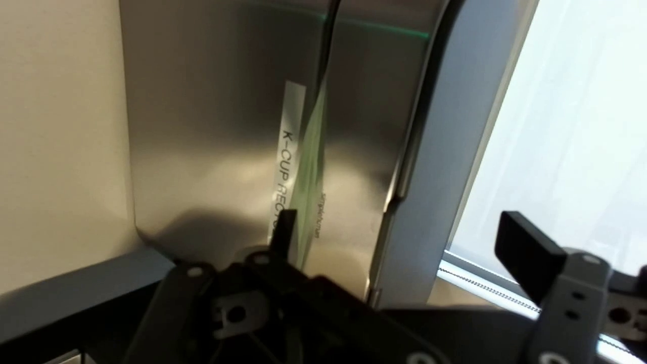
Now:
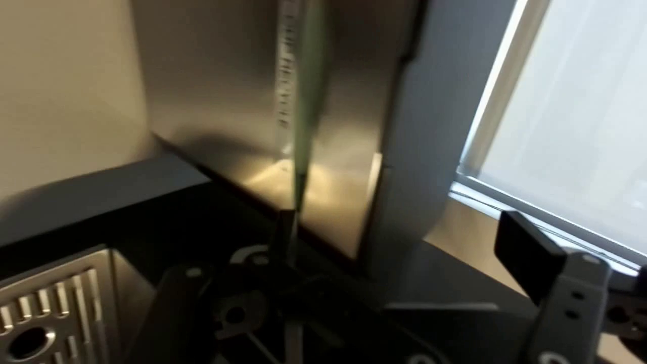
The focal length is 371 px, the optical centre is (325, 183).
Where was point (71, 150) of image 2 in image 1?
[52, 252]
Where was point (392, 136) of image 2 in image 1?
[385, 254]
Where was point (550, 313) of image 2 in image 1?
on the gripper
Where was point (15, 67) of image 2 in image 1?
[8, 176]
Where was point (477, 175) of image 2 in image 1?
[450, 248]
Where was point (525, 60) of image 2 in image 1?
[485, 142]
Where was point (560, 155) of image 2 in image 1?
hidden
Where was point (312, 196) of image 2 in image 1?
hidden
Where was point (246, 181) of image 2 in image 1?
hidden
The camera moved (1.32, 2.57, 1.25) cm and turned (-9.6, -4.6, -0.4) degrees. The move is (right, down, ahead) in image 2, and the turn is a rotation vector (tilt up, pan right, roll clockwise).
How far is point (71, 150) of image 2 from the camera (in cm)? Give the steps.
Same point in image 1: (52, 252)
Lens distortion: small
Corrected for the turn = (52, 252) rotated by (9.6, 4.6, 0.4) degrees = (99, 185)
Disparity in y = 185 − 150 = 35 px
Pixels from centre = 185 − 183 = 2 px
Depth = (focal length × move down − pixels from centre × move ahead) / disparity = (371 × 2.57 − 2 × 1.25) / 35 = (953.47 − 2.5) / 35 = 950.97 / 35 = 27.2 cm
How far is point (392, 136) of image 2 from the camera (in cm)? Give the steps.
Same point in image 1: (385, 254)
Lens distortion: small
Corrected for the turn = (385, 254) rotated by (9.6, 4.6, 0.4) degrees = (414, 192)
Disparity in y = 192 − 136 = 56 px
Pixels from centre = 192 − 183 = 9 px
Depth = (focal length × move down − pixels from centre × move ahead) / disparity = (371 × 2.57 − 9 × 1.25) / 56 = (953.47 − 11.25) / 56 = 942.22 / 56 = 16.8 cm
